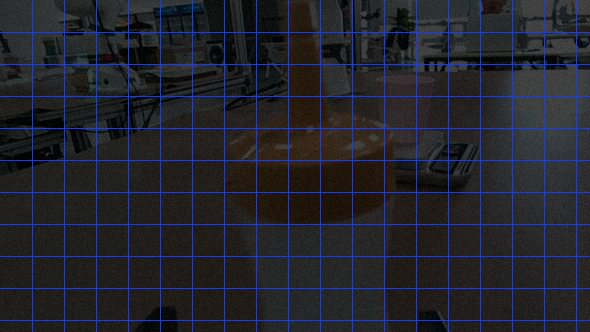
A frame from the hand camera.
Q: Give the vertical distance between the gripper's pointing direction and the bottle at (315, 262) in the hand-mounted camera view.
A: Estimate: 3.7 centimetres up.
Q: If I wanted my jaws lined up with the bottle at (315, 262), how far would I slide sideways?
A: 0.7 centimetres right, more or less.
